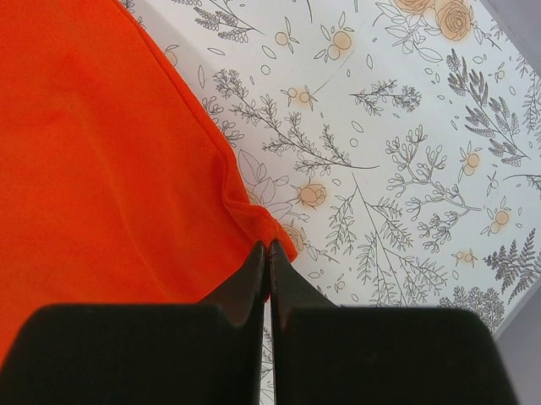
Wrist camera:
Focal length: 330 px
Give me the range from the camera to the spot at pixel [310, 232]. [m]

0.241 m

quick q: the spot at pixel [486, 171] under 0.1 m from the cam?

no

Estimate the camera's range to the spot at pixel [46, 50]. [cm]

18.1 cm

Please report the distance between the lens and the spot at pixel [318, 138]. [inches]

9.1 in

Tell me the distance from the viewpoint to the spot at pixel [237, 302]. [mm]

81 mm

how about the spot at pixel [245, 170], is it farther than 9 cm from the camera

yes

